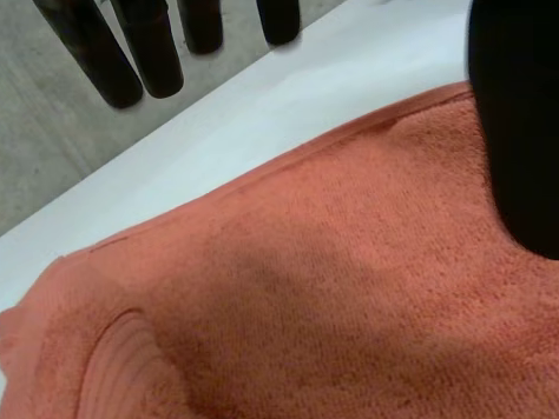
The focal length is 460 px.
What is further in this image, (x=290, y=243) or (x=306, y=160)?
(x=306, y=160)

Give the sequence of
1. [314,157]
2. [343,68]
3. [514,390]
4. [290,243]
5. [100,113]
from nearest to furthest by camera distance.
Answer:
[514,390], [290,243], [314,157], [343,68], [100,113]

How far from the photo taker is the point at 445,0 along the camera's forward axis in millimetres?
498

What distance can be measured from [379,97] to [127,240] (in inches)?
8.41

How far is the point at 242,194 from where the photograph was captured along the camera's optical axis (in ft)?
0.948

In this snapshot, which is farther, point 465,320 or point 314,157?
point 314,157

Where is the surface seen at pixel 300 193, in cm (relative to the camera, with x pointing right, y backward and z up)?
(1.2, -26.2, 0.9)

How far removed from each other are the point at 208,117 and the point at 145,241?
28.7cm

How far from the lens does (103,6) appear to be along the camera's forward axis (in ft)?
1.858

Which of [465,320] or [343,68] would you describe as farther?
[343,68]

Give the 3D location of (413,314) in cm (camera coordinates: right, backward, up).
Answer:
(4.7, -16.4, -3.7)

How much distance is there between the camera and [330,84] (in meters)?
0.443

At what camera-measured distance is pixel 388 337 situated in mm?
160

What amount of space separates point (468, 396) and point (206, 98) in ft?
1.904

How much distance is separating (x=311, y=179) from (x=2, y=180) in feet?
1.355

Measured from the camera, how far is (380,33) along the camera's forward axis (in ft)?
1.676

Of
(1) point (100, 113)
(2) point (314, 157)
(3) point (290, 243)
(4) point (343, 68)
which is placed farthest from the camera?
(1) point (100, 113)

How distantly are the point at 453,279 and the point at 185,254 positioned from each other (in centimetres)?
14.6

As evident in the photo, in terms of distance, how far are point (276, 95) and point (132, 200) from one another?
189mm

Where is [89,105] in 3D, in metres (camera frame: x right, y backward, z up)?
(-0.235, -0.570, 0.129)

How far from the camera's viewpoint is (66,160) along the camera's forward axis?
55.9 cm

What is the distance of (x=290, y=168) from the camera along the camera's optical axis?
0.937 ft

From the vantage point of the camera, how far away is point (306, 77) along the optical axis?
0.505m
